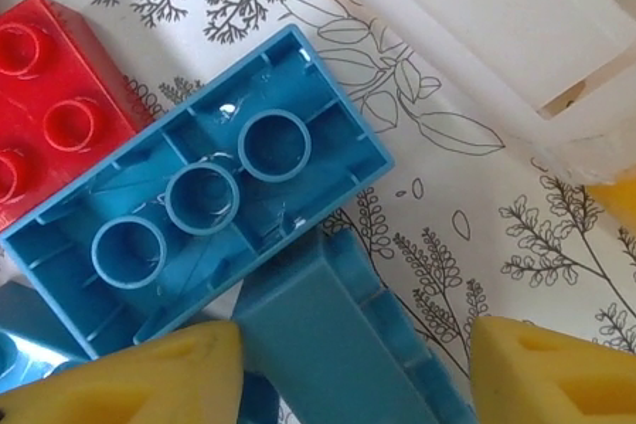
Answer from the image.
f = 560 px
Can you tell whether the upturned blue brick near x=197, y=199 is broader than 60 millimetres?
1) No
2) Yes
1
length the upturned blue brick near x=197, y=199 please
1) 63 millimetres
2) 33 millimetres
1
